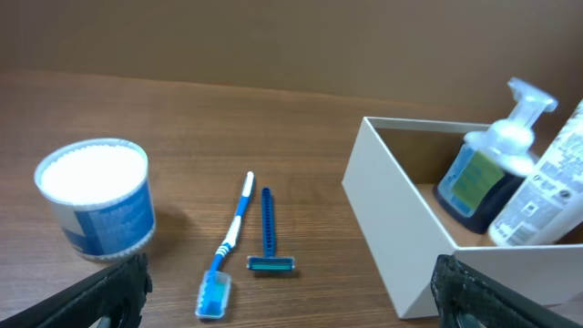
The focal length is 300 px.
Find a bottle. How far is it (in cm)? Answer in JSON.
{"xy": [493, 165], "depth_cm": 32.0}
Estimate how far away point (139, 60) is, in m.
0.550
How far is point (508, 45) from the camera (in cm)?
62.6
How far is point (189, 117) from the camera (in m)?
0.483
